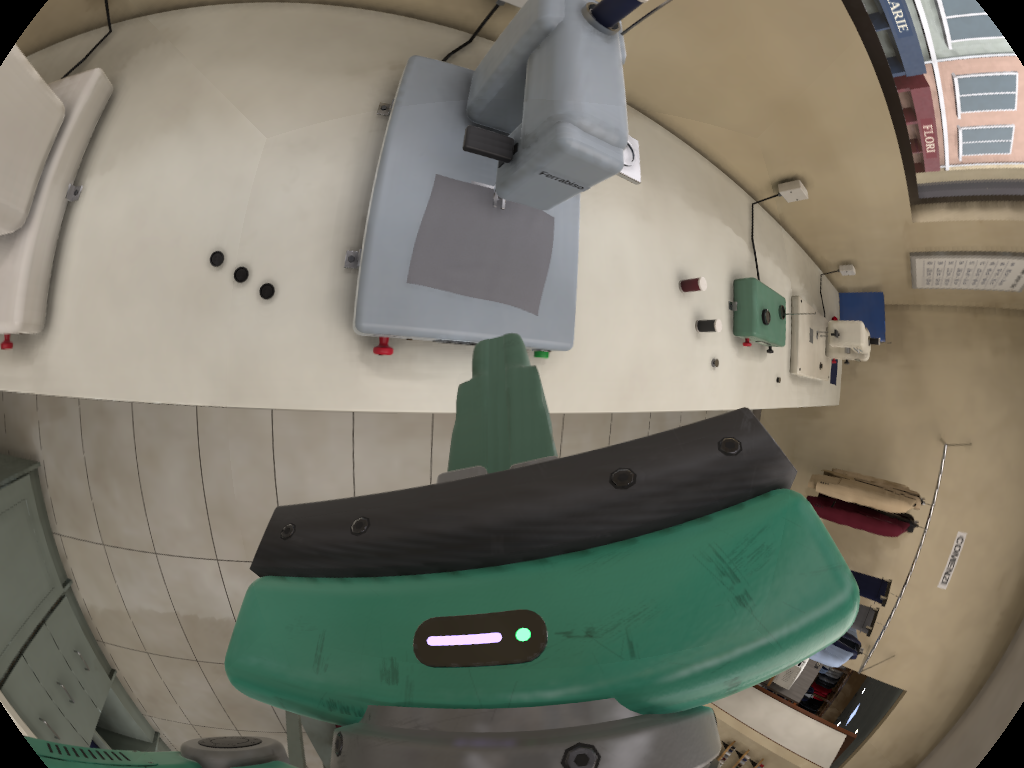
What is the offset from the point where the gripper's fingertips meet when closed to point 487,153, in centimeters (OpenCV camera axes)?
(-1.8, -19.9, 13.3)

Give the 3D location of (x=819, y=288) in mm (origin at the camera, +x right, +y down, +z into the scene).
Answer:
(1524, -473, 1302)

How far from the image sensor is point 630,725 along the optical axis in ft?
0.085

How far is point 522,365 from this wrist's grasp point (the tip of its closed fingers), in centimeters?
3.0

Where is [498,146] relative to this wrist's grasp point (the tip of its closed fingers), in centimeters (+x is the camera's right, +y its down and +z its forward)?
(-0.9, -20.9, 13.5)

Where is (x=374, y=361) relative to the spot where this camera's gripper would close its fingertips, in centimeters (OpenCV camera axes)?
(-17.7, -1.8, 30.2)

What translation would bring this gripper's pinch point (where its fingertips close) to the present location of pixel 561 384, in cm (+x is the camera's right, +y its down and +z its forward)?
(8.5, 1.2, 44.2)

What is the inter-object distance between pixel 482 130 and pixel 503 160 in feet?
0.118

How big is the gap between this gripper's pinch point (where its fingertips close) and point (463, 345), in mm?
367

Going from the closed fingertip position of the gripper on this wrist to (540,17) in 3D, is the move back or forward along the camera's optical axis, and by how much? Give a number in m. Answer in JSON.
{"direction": "forward", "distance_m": 0.069}

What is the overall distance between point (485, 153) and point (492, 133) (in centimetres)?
2.4

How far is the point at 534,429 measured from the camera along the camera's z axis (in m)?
0.094

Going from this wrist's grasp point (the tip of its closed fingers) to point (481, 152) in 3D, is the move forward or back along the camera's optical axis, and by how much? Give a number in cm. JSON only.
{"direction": "forward", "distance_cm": 13.1}

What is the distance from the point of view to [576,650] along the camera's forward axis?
3.6cm

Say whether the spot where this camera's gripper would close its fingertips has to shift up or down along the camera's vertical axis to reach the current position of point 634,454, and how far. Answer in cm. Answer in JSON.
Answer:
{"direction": "down", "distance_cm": 2.4}

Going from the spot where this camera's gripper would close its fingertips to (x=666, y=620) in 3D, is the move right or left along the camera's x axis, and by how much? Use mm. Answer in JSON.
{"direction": "right", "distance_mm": 23}

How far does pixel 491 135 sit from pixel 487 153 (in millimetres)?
21

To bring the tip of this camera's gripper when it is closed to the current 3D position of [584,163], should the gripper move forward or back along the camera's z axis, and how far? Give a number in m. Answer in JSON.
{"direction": "forward", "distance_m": 0.102}

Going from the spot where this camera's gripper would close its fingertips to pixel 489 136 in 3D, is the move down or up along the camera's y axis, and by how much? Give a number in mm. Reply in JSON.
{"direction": "up", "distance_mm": 218}

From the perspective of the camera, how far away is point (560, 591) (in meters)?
0.044
